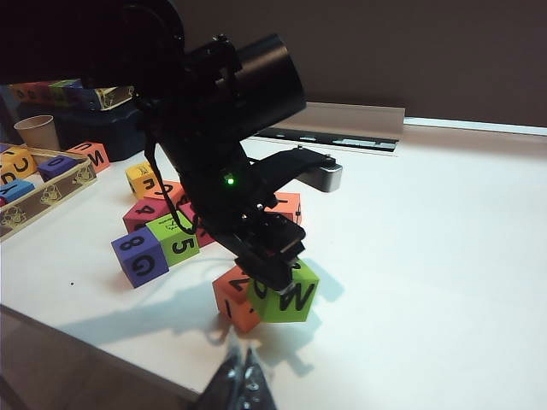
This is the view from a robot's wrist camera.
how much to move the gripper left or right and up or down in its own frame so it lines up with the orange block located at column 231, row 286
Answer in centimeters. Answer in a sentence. It's 4.9 cm left and 22.3 cm down in the gripper's frame.
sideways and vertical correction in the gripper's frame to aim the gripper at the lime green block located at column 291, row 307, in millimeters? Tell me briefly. Move 18 mm right and 206 mm down.
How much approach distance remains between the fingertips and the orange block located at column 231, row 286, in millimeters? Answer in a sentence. The fingertips would draw level with the orange block located at column 231, row 286 after a forward move of 258 mm.
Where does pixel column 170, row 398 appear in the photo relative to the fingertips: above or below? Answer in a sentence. In the photo, pixel column 170, row 398 is below the fingertips.
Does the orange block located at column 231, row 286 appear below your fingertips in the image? No.
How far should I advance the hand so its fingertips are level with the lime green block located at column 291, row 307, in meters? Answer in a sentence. Projected onto the approach axis, the distance from the fingertips to the lime green block located at column 291, row 307 comes to 0.212 m.
